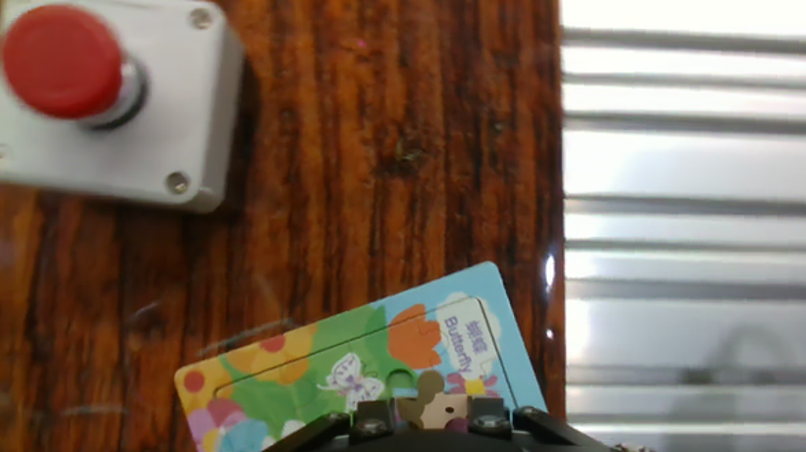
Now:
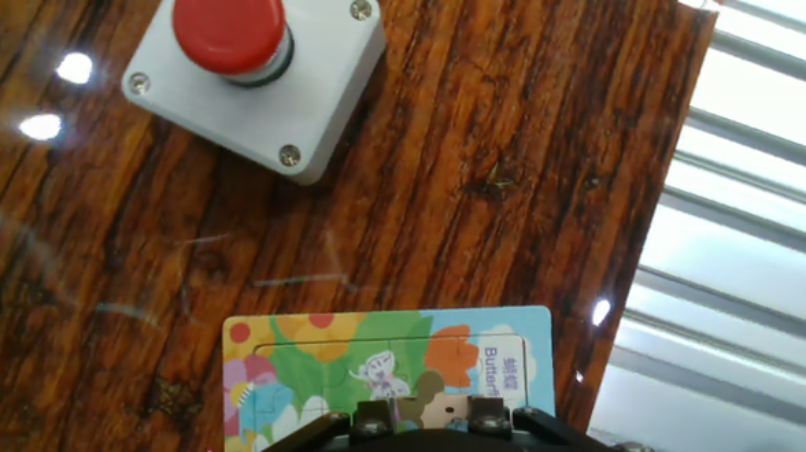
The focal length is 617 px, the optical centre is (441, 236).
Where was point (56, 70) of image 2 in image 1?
out of view
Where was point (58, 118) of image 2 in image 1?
out of view
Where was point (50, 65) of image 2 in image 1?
out of view
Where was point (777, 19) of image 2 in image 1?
out of view
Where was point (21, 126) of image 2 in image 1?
out of view
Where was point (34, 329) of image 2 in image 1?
out of view
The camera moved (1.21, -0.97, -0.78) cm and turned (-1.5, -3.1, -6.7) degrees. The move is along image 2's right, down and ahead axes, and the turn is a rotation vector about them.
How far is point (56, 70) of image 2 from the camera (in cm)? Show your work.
In image 1: out of view, so can't triangulate
Estimated depth ≈ 28.4 cm
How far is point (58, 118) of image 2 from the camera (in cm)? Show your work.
In image 1: out of view, so can't triangulate
Estimated depth ≈ 28.4 cm
